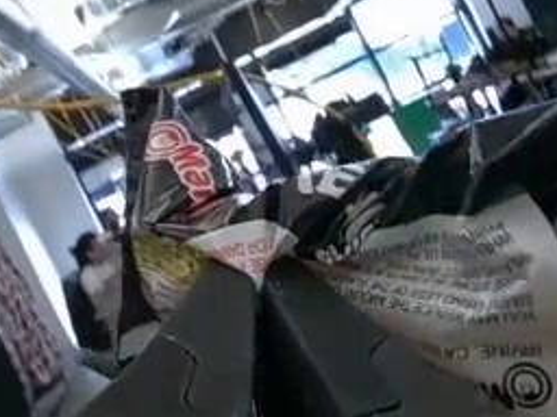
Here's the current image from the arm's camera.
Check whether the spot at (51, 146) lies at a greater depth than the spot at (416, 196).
yep
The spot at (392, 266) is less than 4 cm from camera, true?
nope
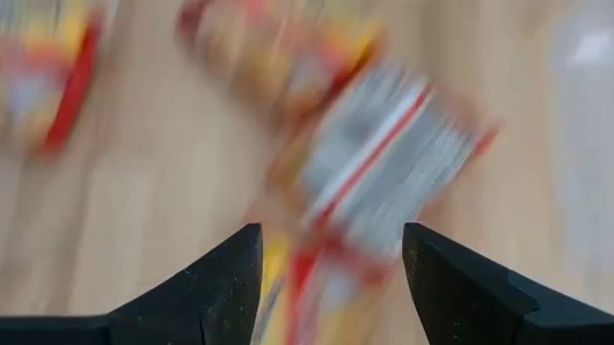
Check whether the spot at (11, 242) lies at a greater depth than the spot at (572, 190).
nope
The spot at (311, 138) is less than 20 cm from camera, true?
nope
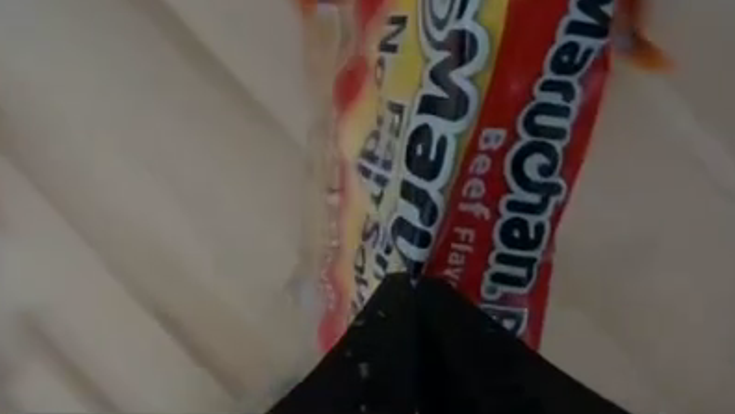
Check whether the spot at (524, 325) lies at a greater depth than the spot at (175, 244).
nope
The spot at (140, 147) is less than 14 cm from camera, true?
nope
